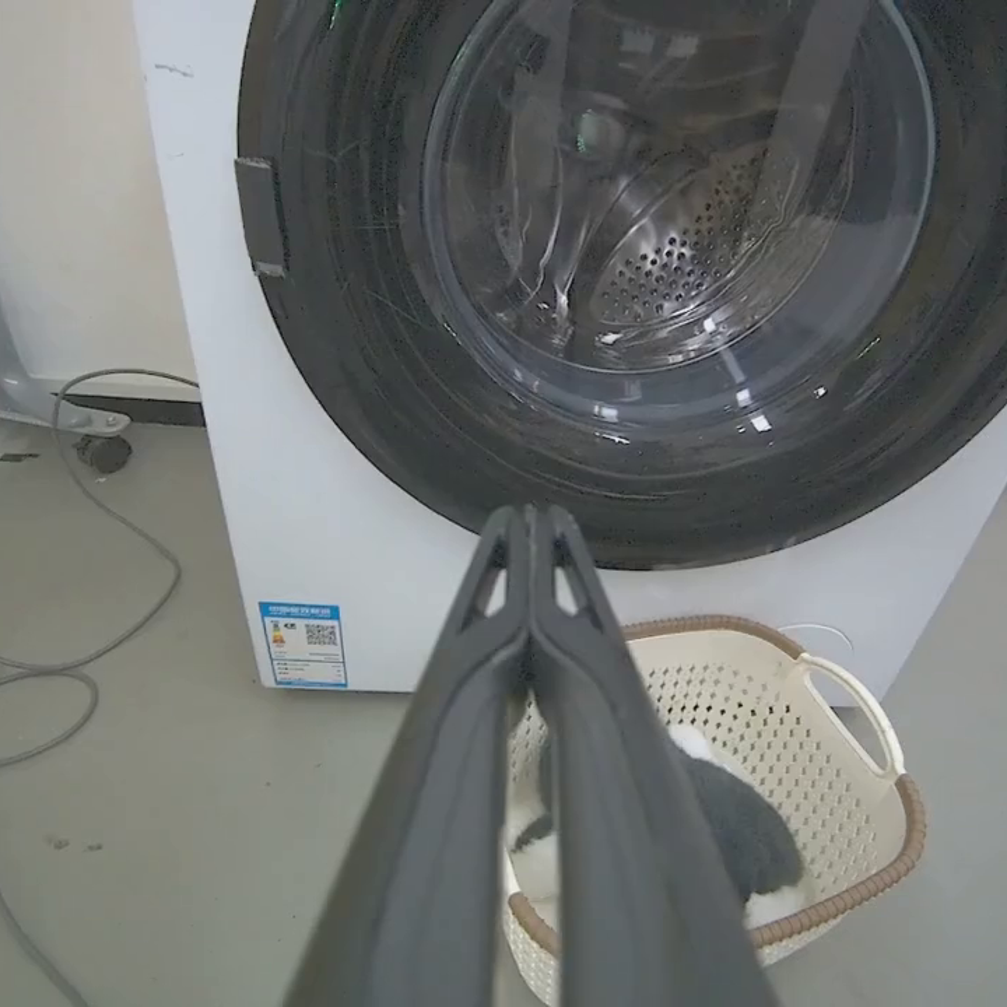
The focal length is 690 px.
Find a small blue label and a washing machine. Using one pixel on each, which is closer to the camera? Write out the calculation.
Small blue label: pixel (305, 641), depth ≈ 61.4 cm
Washing machine: pixel (646, 263), depth ≈ 47.9 cm
Depths: 47.9 < 61.4
Closer to the camera: washing machine
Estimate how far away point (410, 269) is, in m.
0.43
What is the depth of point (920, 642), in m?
0.81
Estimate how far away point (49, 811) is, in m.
0.57
